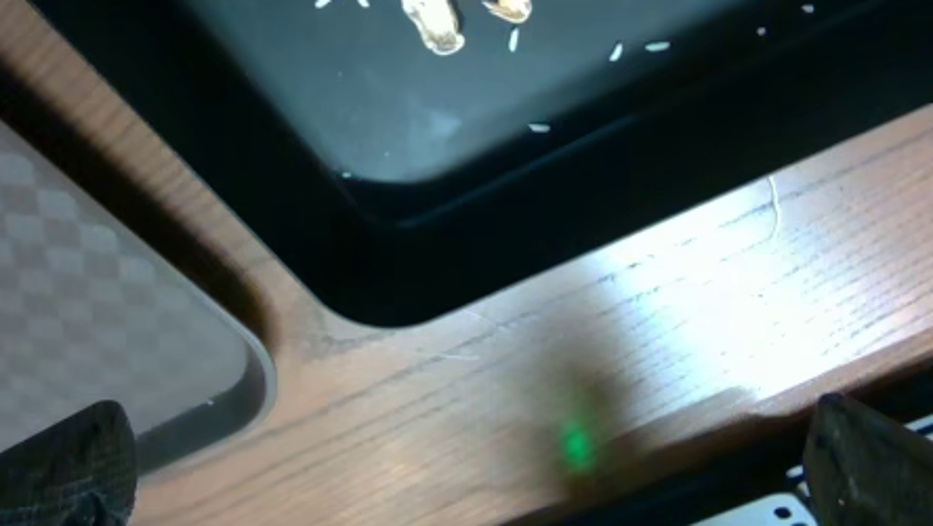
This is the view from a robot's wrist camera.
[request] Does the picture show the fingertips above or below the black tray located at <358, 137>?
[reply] below
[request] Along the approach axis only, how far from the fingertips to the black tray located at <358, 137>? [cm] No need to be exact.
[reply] 14 cm
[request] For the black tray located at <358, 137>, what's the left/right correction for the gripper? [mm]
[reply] 32 mm to the left
